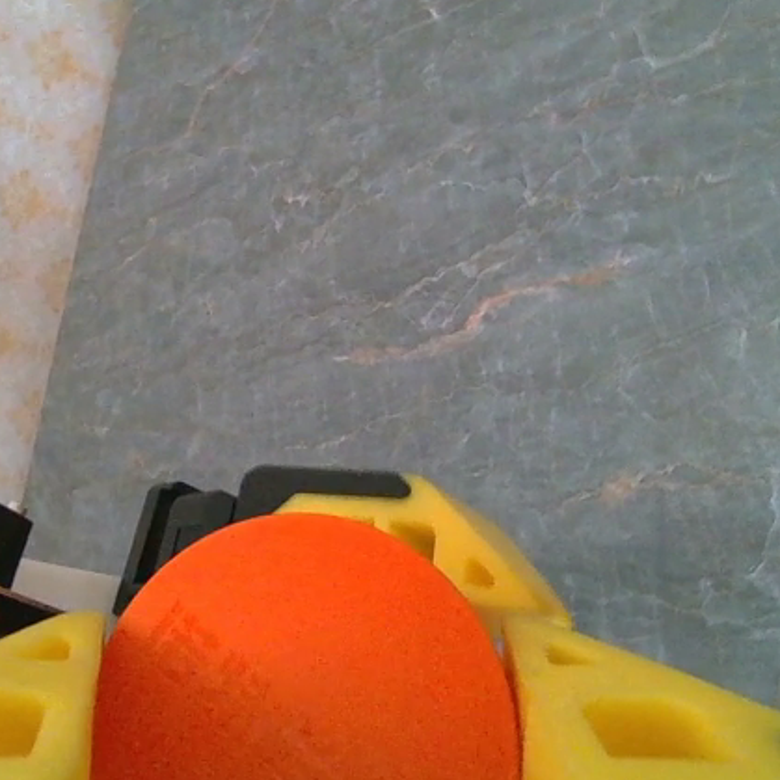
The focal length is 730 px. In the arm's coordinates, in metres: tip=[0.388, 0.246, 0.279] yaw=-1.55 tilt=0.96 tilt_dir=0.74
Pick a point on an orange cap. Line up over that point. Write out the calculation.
Orange cap: pixel (300, 678)
Spot straight below the gripper: (321, 656)
Offset right in the picture ~ 0.007 m, ignoring height (the point only appears left of the landing spot because of the viewpoint)
Offset up in the picture ~ 0.000 m
Picture right, in the arm's axes = (cos(yaw), sin(yaw)) = (cos(-1.55), sin(-1.55)) = (0.021, -1.000)
Picture up, in the arm's axes = (-sin(yaw), cos(yaw)) = (1.000, 0.021)
Move = offset right * picture right + offset up * picture up = 0.007 * (0.021, -1.000) + 0.000 * (1.000, 0.021) = (0.000, -0.007) m
Target = tip + move = (0.388, 0.246) + (0.000, -0.007) = (0.388, 0.239) m
Distance to move = sqrt(0.000**2 + (-0.007)**2) = 0.007 m
Lined up already (within 0.02 m)? 0.007 < 0.02, so yes
